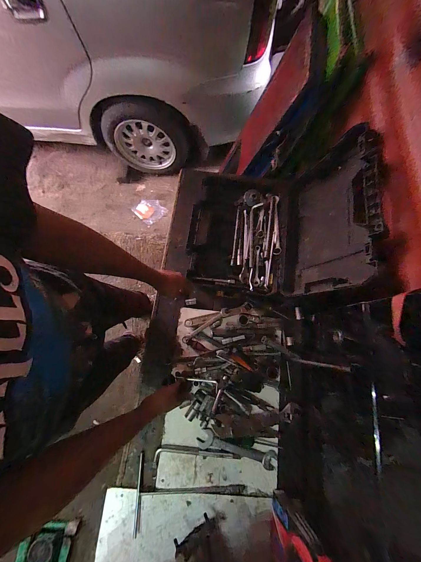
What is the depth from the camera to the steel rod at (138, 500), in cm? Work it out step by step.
Edges: (142, 450), (135, 539)
Actual size parallel to the image plane: about 25.5 cm
Size in the image = sqrt((142 - 135)^2 + (539 - 450)^2) = 89 px
Focal length: about 220 px
Distance from the camera = focal length * actual size / size in the image = 220 * 25.5 / 89 = 63.0 cm
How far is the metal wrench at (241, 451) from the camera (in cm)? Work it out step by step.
Edges: (196, 438), (277, 464)
Actual size parallel to the image plane: about 26.2 cm
Size in the image = sqrt((277 - 196)^2 + (464 - 438)^2) = 85 px
Distance from the camera = focal length * actual size / size in the image = 220 * 26.2 / 85 = 67.8 cm
